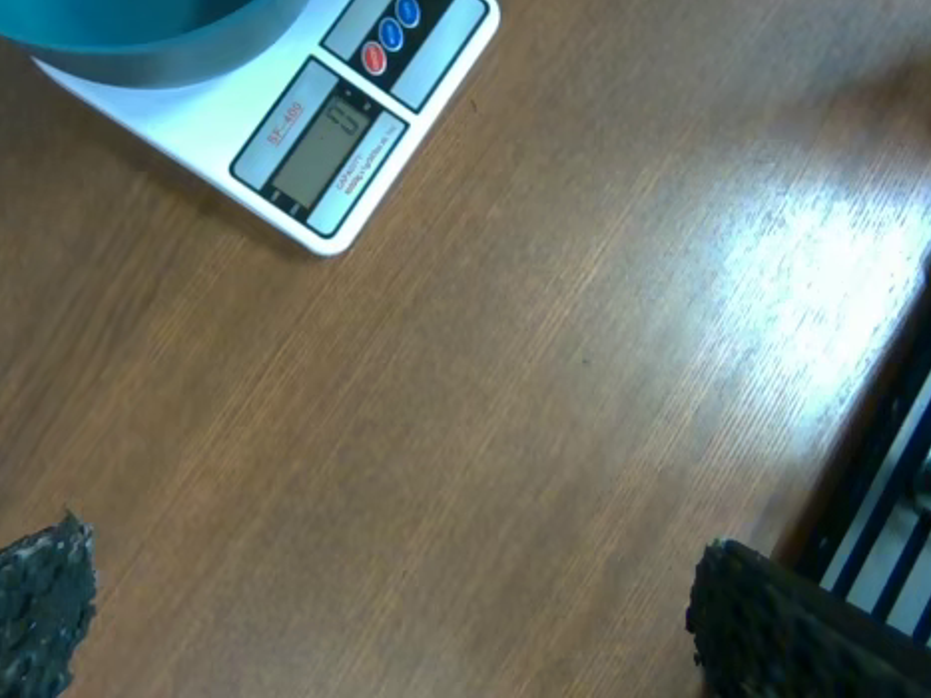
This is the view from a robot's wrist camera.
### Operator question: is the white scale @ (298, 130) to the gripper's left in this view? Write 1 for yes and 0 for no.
1

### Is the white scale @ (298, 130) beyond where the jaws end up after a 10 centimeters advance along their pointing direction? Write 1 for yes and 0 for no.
1

